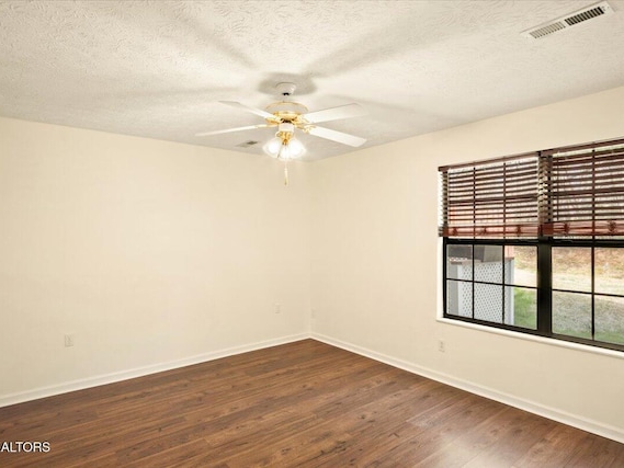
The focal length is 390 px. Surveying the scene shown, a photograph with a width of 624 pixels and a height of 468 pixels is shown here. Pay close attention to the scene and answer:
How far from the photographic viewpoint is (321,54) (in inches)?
91.3

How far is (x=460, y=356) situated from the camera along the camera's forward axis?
3934mm

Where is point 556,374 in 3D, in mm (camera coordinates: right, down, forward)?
(2000, 1151, 3270)

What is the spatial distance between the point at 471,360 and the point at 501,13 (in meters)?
3.04

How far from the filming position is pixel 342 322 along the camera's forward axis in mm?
5255

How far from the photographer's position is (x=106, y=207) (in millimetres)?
3975

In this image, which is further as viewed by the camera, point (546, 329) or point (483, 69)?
point (546, 329)

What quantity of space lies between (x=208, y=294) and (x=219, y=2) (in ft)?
11.5

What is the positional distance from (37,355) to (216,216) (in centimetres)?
227

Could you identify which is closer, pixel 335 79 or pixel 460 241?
pixel 335 79

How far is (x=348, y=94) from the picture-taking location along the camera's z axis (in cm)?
298

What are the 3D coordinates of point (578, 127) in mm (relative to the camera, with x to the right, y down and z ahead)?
(2101, -839, 3156)

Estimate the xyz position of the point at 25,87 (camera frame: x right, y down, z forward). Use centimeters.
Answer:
(-206, -106, 277)

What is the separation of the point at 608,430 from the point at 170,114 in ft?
14.1

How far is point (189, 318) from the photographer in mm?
4552

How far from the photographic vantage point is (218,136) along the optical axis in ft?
13.8

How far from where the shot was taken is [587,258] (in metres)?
3.21

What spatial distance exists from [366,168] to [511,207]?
1792 mm

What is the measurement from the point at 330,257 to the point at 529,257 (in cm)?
253

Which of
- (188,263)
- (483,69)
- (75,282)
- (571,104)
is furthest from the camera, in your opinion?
(188,263)

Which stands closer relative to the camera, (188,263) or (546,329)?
(546,329)

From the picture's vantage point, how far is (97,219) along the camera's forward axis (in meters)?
3.92

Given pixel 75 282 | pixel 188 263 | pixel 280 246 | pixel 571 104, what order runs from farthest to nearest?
pixel 280 246
pixel 188 263
pixel 75 282
pixel 571 104
